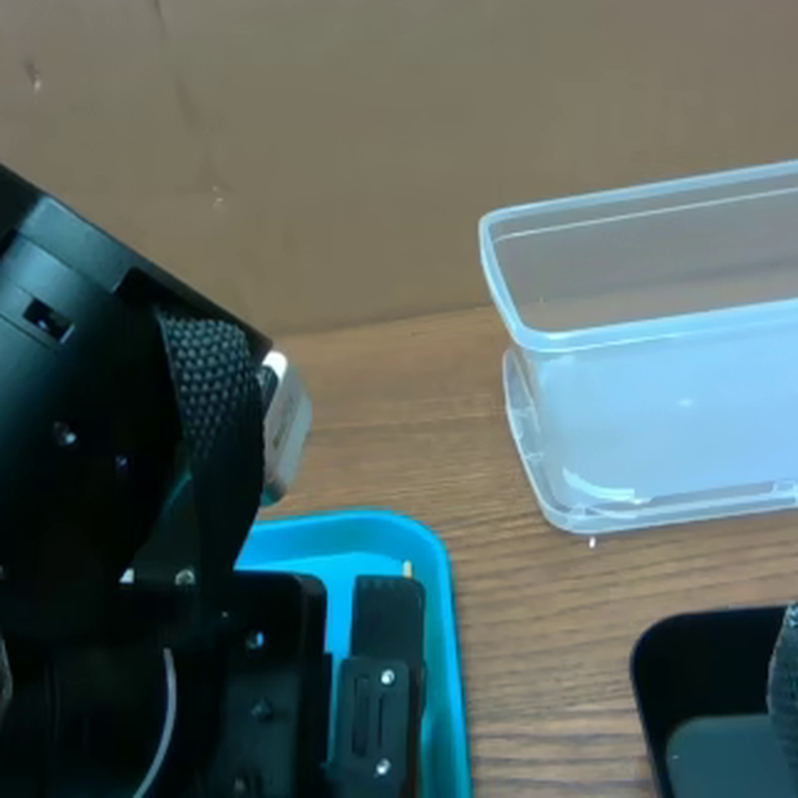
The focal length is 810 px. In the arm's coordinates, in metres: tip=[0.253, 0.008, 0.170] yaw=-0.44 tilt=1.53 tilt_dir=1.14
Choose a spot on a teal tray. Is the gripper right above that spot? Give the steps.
Teal tray: pixel (338, 546)
Spot straight below the gripper: below the image
Offset right in the image ≈ -0.056 m
Offset up in the image ≈ 0.234 m
Image right, in the arm's axes = (cos(yaw), sin(yaw)) = (cos(-0.44), sin(-0.44)) = (0.905, -0.426)
Image up, in the arm's axes = (-sin(yaw), cos(yaw)) = (0.426, 0.905)
Move = offset right × image right + offset up × image up = -0.056 × (0.905, -0.426) + 0.234 × (0.426, 0.905) = (0.049, 0.236) m
Goal = tip + move = (0.253, 0.008) + (0.049, 0.236) = (0.302, 0.244) m
Distance to move = √(0.049² + 0.236²) = 0.241 m
Lined up (within 0.02 m)? 0.241 ≥ 0.02, so no
